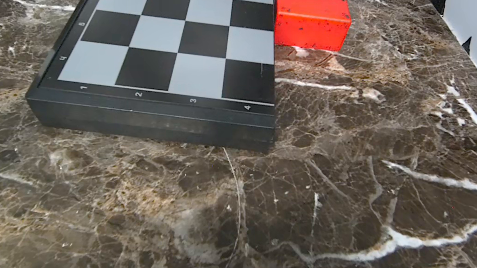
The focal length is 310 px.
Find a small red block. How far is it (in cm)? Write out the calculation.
Position in the image: (311, 19)
Endpoints: (276, 18), (350, 26)
Apparent span = sqrt((350 - 276)**2 + (26 - 18)**2) = 74 px
Actual span ~ 5.8 cm
Distance = focal length * actual span / apparent span = 310 * 5.8 / 74 = 24.3 cm
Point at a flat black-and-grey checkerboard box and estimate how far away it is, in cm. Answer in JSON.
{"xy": [173, 12], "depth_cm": 22.8}
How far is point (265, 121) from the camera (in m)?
0.181
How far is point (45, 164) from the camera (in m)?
0.185
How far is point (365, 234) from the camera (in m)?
0.177
